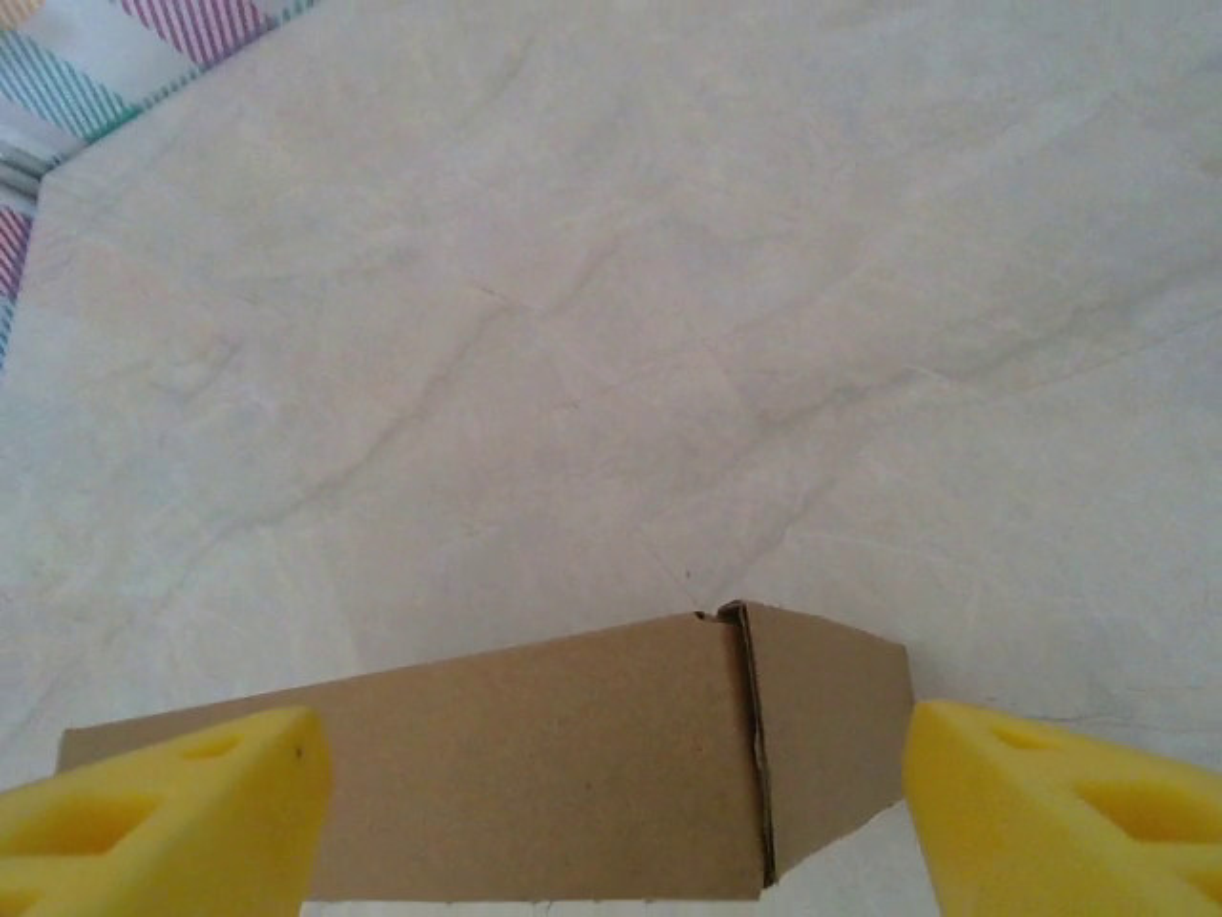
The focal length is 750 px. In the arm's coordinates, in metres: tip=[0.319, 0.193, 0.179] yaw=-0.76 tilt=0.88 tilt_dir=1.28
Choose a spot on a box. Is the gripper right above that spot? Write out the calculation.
Box: pixel (680, 755)
Spot straight below the gripper: (697, 734)
Gap right in the image: about -0.004 m
Gap up in the image: about -0.003 m
Image right, in the arm's axes = (cos(yaw), sin(yaw)) = (cos(-0.76), sin(-0.76)) = (0.725, -0.689)
Image up, in the arm's axes = (-sin(yaw), cos(yaw)) = (0.689, 0.725)
Move = gap right * image right + gap up * image up = -0.004 * (0.725, -0.689) + (-0.003) * (0.689, 0.725) = (-0.005, 0.001) m
New position = tip + move = (0.319, 0.193) + (-0.005, 0.001) = (0.314, 0.194) m
Distance to move = sqrt((-0.005)^2 + 0.001^2) = 0.005 m
Lined up (within 0.02 m)? 0.005 < 0.02, so yes
